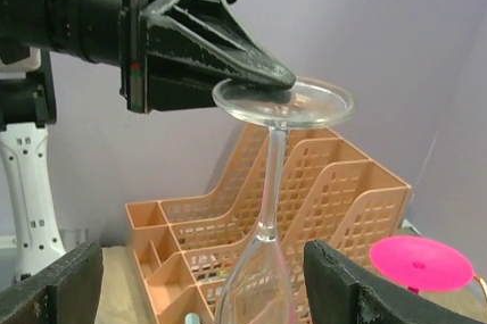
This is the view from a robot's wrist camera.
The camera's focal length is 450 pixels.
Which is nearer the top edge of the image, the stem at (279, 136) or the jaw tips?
the stem at (279, 136)

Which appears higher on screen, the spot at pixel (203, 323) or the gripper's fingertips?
the gripper's fingertips

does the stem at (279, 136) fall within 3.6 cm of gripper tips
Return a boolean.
false

